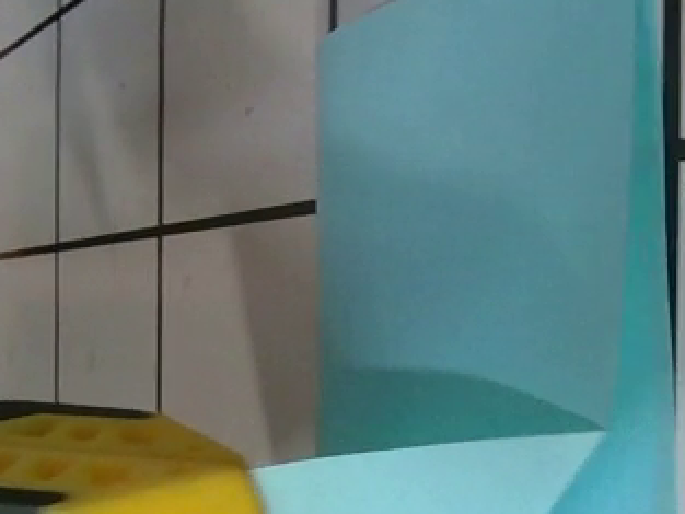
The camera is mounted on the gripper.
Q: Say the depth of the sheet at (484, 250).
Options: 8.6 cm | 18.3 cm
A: 18.3 cm
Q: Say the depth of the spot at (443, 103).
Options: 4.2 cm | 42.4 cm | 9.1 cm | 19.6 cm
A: 19.6 cm
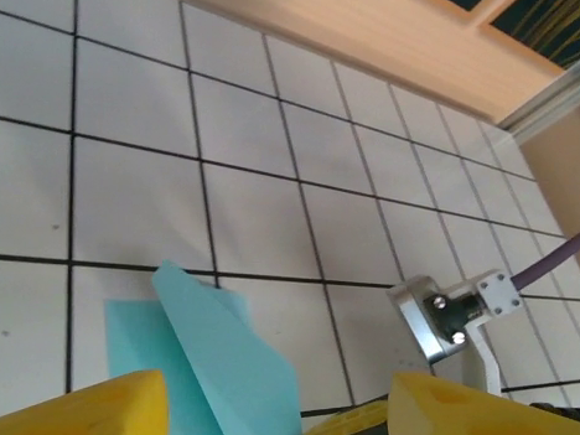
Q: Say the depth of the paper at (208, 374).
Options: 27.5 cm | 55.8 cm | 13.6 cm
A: 27.5 cm
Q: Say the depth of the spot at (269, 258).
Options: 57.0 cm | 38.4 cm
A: 38.4 cm
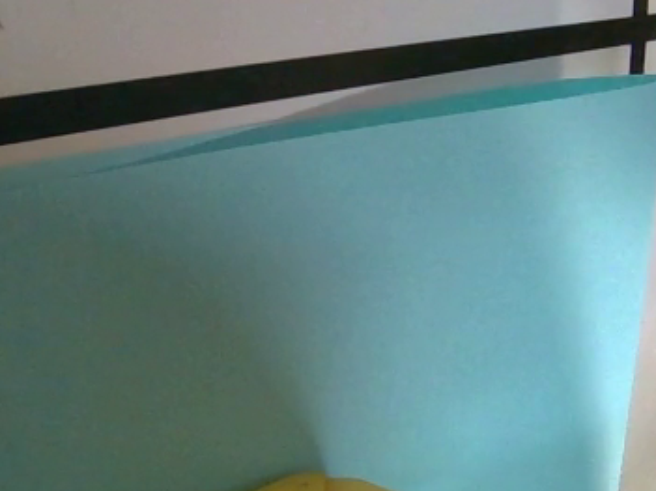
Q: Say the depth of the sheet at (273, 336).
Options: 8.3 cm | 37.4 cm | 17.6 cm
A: 8.3 cm
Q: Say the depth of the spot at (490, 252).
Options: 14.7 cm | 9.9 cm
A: 9.9 cm
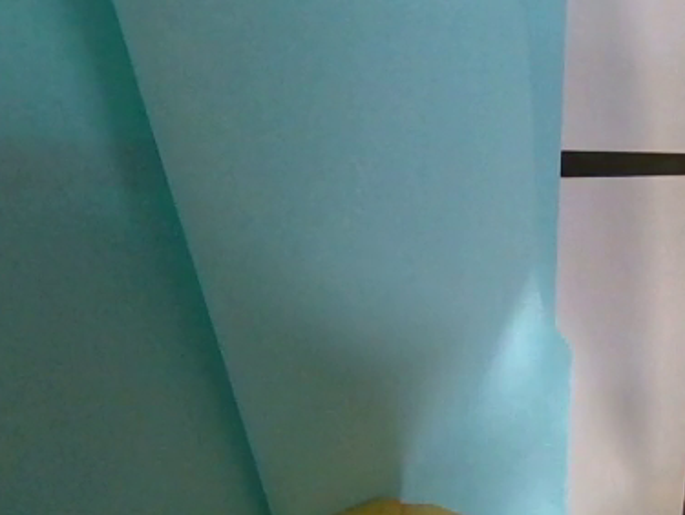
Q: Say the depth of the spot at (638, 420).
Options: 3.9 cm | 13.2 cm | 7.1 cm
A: 13.2 cm
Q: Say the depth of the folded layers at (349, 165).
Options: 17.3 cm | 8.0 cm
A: 8.0 cm
